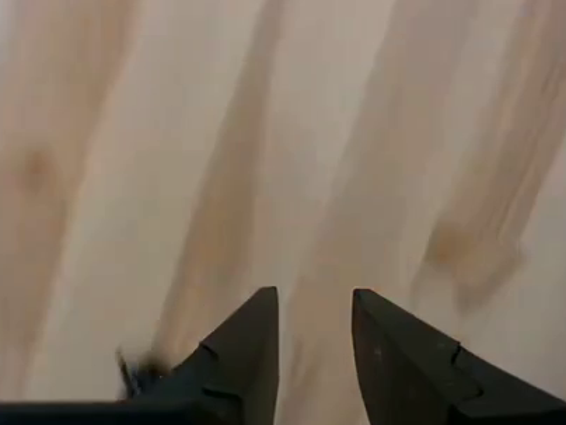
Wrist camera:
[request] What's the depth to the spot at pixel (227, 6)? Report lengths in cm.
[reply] About 16.5 cm.
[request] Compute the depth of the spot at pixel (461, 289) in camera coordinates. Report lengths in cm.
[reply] About 17.8 cm.
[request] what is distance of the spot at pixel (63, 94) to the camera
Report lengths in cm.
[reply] About 16.7 cm.
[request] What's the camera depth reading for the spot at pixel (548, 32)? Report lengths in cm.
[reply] About 16.9 cm.
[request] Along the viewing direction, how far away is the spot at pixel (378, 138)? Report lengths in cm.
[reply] About 17.1 cm.
